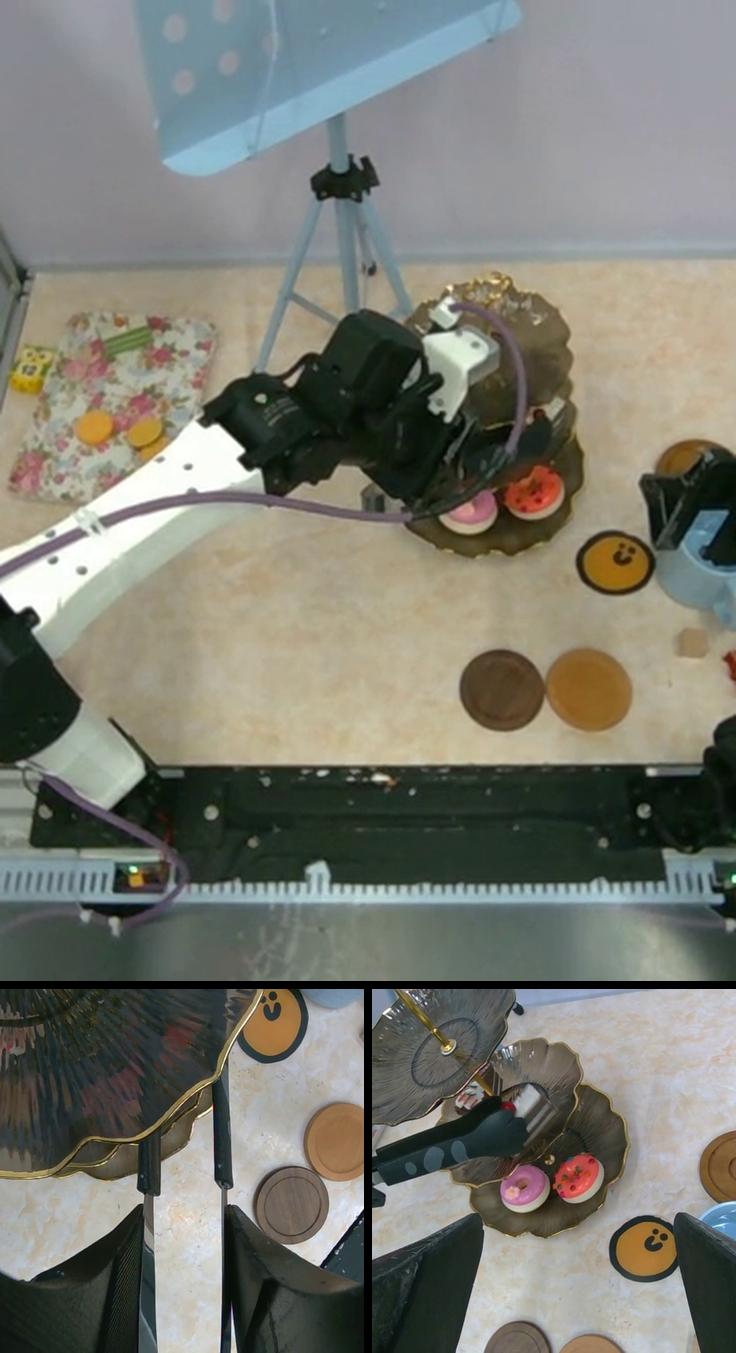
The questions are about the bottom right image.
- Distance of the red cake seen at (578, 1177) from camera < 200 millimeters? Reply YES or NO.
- NO
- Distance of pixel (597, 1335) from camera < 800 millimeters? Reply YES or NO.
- YES
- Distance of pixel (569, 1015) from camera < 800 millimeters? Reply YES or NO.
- YES
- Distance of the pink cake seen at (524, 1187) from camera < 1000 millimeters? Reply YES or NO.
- YES
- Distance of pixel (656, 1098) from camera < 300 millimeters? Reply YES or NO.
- NO
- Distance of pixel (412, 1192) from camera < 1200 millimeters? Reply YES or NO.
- YES
